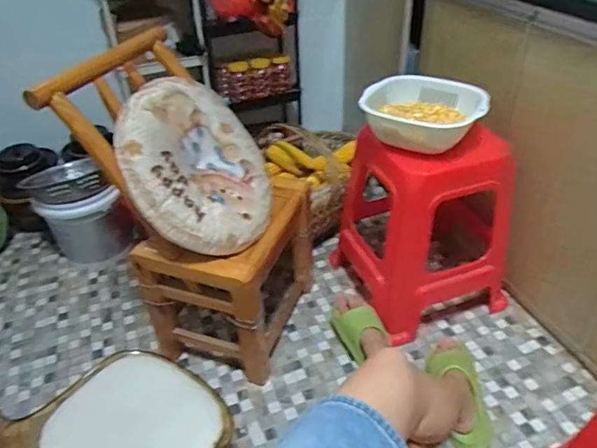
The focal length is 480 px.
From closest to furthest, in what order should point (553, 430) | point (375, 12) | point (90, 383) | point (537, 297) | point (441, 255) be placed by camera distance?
point (90, 383), point (553, 430), point (537, 297), point (441, 255), point (375, 12)

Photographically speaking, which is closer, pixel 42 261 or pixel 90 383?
pixel 90 383

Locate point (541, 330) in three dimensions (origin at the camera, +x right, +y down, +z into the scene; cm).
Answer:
(64.8, 28.3, 127.8)

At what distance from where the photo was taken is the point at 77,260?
1.593 meters

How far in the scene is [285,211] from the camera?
1.148 m

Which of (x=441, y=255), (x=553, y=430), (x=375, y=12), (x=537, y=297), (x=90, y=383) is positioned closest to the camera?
(x=90, y=383)

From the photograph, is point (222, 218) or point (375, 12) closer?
point (222, 218)

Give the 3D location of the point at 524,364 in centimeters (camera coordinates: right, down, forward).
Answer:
(56.7, 35.2, 120.1)

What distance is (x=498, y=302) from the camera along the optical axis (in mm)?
1336

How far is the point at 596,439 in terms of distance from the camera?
684 mm

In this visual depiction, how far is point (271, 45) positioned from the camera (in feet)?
5.806

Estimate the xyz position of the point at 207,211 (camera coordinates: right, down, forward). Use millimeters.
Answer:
(-185, -25, 975)

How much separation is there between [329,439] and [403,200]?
663mm

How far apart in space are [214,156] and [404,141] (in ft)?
1.381

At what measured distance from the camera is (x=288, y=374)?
1203 millimetres

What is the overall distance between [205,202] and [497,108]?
30.18 inches

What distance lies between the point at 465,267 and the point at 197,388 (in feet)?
2.385

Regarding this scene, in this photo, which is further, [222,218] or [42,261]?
[42,261]

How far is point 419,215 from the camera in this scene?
1100 millimetres

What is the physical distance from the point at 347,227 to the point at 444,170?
0.362m

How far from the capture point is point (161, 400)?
0.934 m

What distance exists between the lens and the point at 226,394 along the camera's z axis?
116.1cm

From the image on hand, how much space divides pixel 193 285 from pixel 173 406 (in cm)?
26.0
